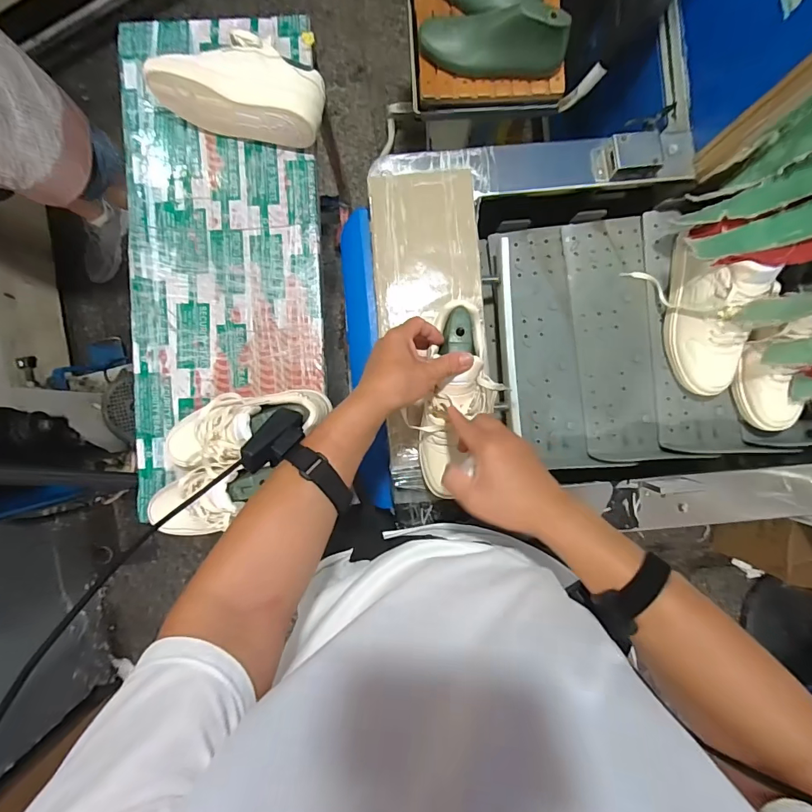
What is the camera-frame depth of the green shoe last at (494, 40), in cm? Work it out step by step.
Opposite edges: (417, 38), (568, 38)
Physical size across the line of sight ~ 25.9 cm
Apparent size = 568 - 417 = 151 px
Focal length ~ 430 px
Depth = focal length * physical size / apparent size = 430 * 25.9 / 151 = 73.8 cm
